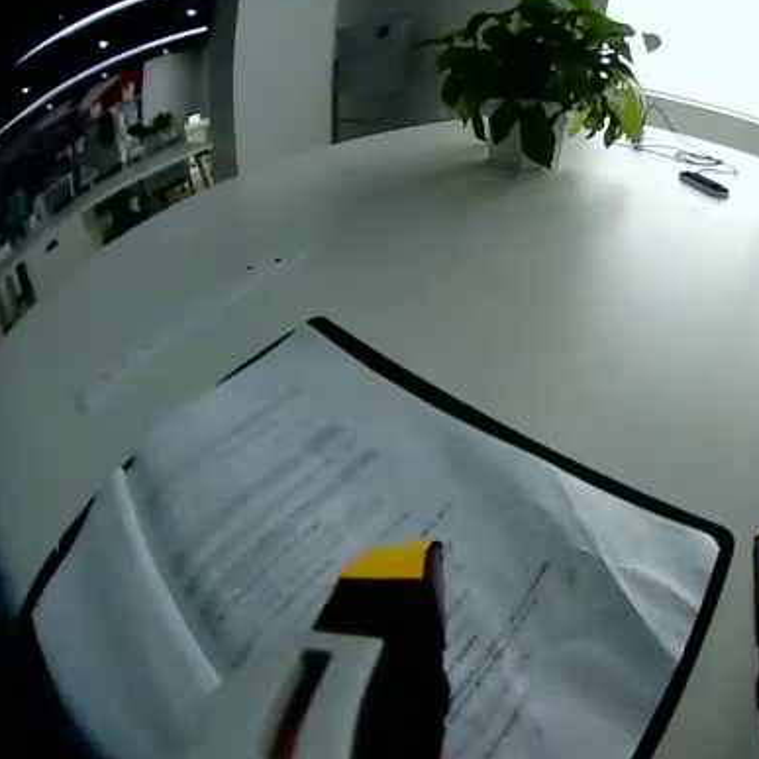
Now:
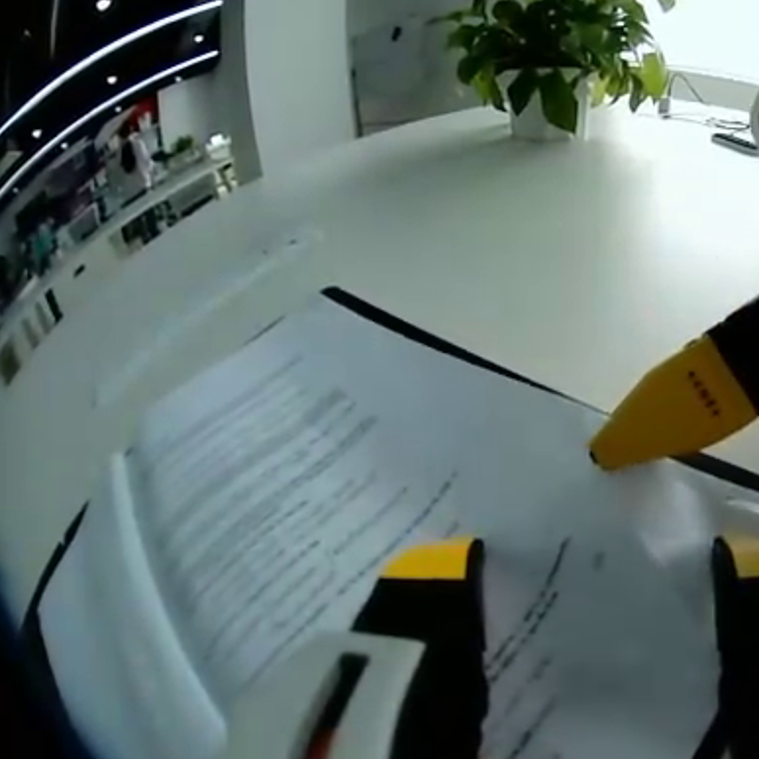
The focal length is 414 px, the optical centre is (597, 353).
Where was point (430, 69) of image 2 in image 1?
[412, 73]
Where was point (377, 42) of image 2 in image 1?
[363, 38]
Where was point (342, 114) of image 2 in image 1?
[321, 110]
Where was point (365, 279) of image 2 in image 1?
[351, 311]
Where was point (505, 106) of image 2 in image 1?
[485, 136]
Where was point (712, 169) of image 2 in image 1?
[680, 212]
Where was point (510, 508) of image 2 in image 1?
[498, 535]
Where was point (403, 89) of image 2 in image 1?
[382, 92]
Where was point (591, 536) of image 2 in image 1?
[564, 558]
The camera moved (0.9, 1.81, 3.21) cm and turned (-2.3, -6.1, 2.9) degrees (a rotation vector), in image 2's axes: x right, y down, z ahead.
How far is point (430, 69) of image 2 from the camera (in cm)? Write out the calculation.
Same point in image 1: (412, 73)
Lens distortion: too large to triangulate
Estimated depth: about 218.9 cm
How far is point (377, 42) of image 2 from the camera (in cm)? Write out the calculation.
Same point in image 1: (363, 38)
Lens distortion: too large to triangulate
Estimated depth: about 209.9 cm
